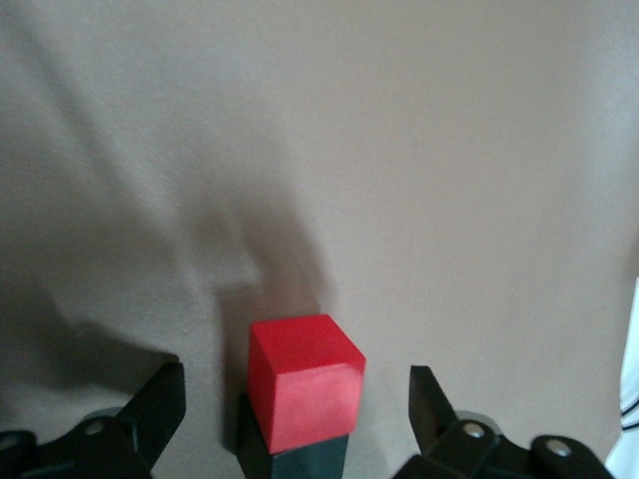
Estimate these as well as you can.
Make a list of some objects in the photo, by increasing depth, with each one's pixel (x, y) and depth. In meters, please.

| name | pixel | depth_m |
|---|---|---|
| red cube | [306, 375] | 0.128 |
| dark green cube | [324, 459] | 0.145 |

